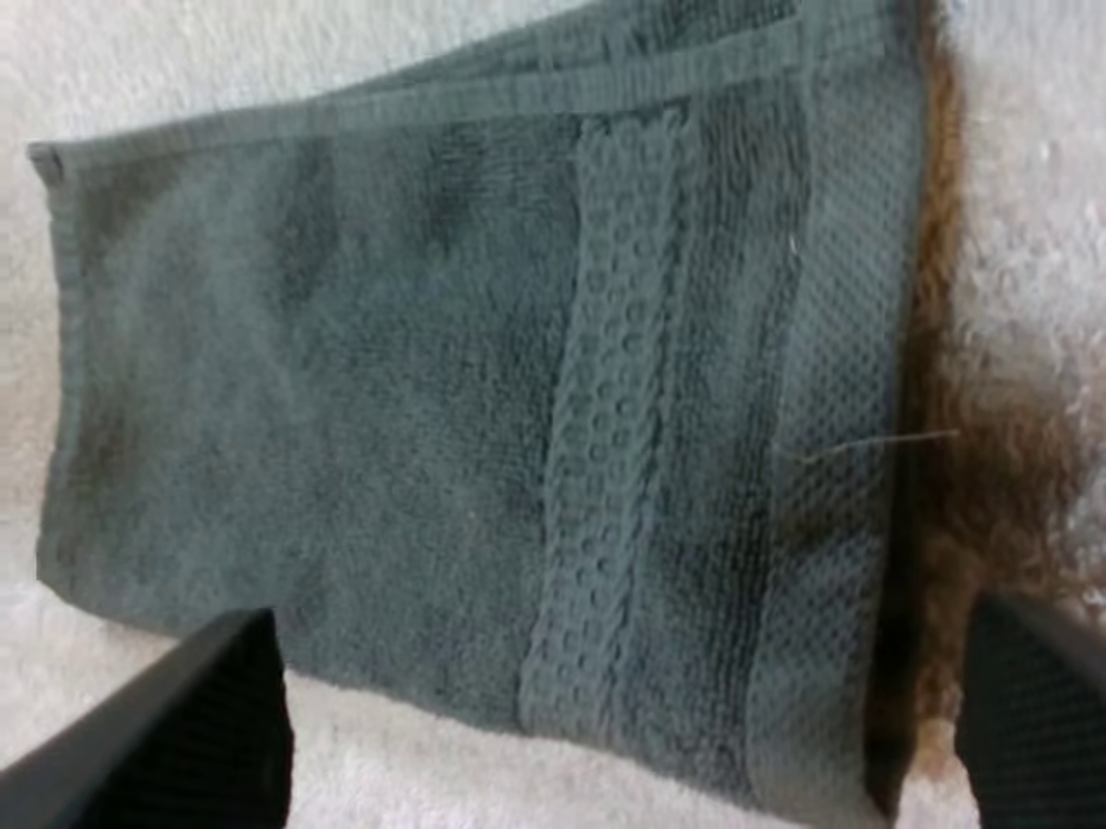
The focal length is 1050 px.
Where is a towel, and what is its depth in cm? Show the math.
Pixel: (481, 361)
Edge pixels: (476, 47), (476, 724)
Apparent size = 724 - 47 = 677 px
Physical size ≈ 14.8 cm
Distance from the camera = focal length · physical size / apparent size = 1050 · 14.8 / 677 = 23.0 cm
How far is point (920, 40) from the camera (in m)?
0.169
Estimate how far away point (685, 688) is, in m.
0.188
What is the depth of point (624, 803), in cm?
22.1
